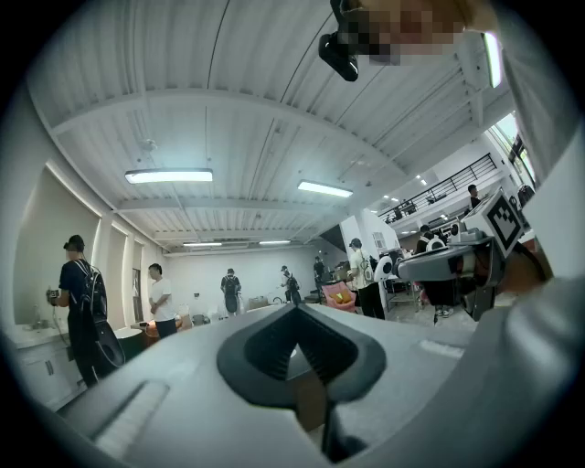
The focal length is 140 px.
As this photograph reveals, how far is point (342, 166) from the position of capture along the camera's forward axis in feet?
7.186

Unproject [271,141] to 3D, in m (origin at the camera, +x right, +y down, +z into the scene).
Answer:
(-0.278, -1.183, 1.523)

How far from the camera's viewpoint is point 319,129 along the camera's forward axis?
1261 mm

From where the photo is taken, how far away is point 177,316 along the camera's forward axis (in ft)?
7.116

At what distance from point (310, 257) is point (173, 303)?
18.994 feet

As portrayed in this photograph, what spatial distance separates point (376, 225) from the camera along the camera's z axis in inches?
182.56

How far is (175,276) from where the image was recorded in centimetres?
384.8

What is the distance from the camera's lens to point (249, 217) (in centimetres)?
347.4

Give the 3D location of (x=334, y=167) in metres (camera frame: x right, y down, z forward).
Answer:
(0.707, -1.169, 2.190)

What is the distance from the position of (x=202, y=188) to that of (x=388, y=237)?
6.284m

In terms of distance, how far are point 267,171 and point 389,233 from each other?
579.6cm

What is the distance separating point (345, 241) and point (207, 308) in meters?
5.216

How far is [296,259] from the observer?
5956 mm

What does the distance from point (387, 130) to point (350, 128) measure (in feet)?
1.975

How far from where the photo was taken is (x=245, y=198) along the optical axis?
2.637 m

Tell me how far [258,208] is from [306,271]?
163.49 inches

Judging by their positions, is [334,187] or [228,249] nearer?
[334,187]

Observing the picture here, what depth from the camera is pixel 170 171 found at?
117.1cm

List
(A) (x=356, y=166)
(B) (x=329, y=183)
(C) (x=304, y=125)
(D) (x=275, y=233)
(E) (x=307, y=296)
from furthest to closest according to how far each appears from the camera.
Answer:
(E) (x=307, y=296) → (D) (x=275, y=233) → (B) (x=329, y=183) → (A) (x=356, y=166) → (C) (x=304, y=125)

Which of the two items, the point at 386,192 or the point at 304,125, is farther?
the point at 386,192

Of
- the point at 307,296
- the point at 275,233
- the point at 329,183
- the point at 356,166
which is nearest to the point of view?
the point at 356,166

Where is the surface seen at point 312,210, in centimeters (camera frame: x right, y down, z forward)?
(46.2, -59.8, 330.5)

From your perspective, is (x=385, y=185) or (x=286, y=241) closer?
(x=385, y=185)
